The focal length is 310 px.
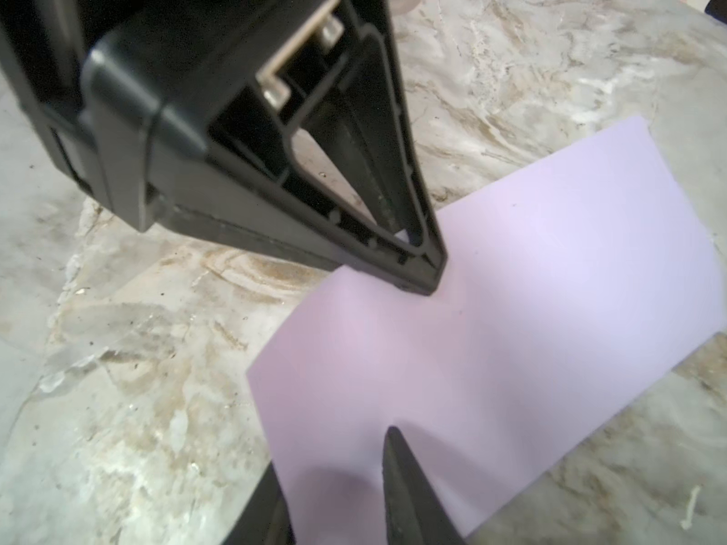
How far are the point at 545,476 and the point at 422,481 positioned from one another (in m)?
0.079

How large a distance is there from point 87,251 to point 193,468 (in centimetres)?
10.6

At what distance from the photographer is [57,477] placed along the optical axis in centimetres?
10.0

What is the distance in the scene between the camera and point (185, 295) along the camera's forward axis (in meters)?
0.133

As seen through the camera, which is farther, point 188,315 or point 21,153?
point 21,153

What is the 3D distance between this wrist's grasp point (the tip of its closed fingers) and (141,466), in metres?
0.075

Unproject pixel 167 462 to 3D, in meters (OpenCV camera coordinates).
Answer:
(-0.071, 0.064, 0.107)

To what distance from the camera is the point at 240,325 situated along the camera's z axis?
13.1 cm

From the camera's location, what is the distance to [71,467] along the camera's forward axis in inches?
4.02

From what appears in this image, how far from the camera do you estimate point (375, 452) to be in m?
0.114

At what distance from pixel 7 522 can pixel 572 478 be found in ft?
0.655

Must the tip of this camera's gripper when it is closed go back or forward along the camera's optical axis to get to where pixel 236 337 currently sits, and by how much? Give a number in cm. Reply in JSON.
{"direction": "forward", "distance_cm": 3.4}

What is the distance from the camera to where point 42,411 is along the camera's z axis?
4.23 inches

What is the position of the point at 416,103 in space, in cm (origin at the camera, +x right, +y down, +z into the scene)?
(3.5, -10.7, 20.9)

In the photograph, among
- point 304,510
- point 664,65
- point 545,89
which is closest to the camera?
point 304,510

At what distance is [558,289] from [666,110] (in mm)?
203

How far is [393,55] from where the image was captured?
2.98 inches

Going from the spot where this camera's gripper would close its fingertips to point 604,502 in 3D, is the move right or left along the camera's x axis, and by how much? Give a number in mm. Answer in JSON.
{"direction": "right", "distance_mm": 97}

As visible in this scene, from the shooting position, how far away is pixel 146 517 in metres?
0.100

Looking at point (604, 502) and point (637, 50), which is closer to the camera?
point (604, 502)

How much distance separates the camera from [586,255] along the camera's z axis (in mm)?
147

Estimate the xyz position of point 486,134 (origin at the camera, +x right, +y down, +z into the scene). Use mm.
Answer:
(79, -84, 203)

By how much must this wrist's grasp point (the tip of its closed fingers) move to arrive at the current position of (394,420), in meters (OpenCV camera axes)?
(0.019, 0.002, 0.022)

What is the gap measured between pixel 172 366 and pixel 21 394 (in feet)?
0.180

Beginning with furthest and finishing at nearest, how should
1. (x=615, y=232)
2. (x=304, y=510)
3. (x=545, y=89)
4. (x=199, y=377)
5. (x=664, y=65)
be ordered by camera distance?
(x=664, y=65) > (x=545, y=89) > (x=615, y=232) > (x=199, y=377) > (x=304, y=510)

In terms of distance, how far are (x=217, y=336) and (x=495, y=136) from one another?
19.8cm

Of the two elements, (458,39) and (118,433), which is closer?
(118,433)
